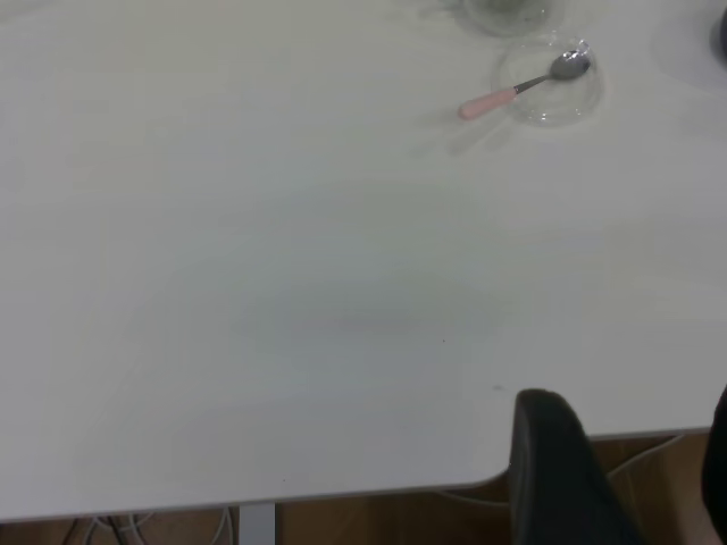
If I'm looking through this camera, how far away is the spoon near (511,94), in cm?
57.9 centimetres
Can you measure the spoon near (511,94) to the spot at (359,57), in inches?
5.3 inches
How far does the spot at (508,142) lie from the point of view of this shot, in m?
0.566 metres
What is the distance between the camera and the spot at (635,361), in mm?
488 millimetres
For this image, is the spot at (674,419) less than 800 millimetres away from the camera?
yes
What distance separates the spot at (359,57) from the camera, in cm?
60.8 centimetres
